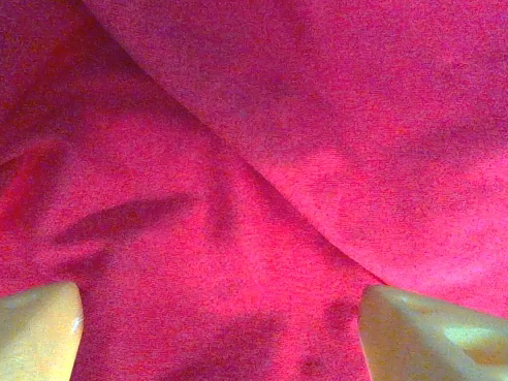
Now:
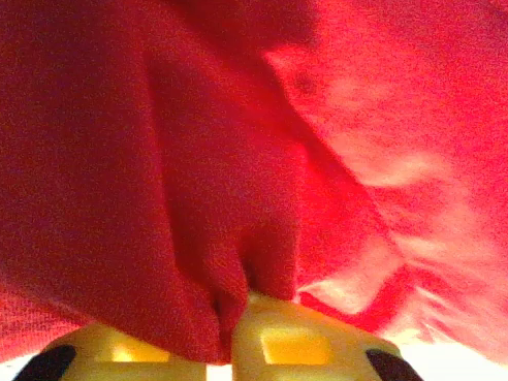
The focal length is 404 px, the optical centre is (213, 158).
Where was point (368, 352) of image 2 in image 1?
on the gripper
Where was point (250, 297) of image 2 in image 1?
moved
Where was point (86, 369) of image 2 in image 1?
on the gripper
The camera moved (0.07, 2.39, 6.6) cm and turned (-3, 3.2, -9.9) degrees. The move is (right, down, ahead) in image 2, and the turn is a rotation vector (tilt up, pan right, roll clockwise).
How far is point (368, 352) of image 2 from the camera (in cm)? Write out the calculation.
In image 1: it moves with the camera, so can't triangulate
Depth by eye: about 6.1 cm
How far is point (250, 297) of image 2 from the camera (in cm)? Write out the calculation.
In image 1: it moved, so can't triangulate
Depth by eye: about 8.1 cm
